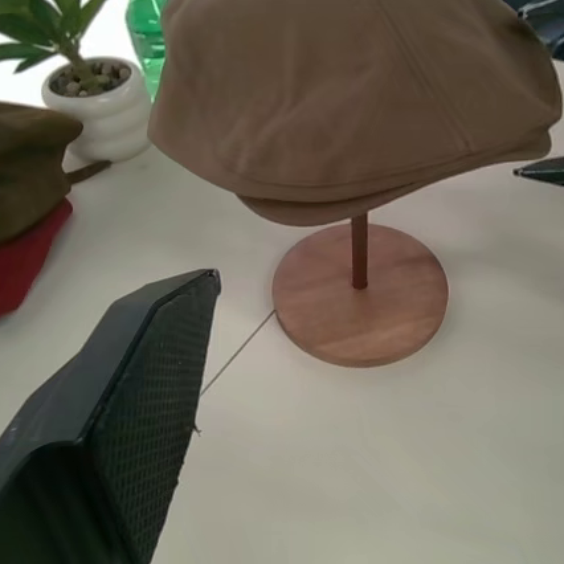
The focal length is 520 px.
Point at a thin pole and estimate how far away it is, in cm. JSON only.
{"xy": [362, 249], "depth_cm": 37.8}
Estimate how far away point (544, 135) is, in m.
0.240
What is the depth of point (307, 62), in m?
0.234
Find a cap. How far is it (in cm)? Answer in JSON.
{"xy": [393, 88], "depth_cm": 22.7}
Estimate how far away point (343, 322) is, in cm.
38.7
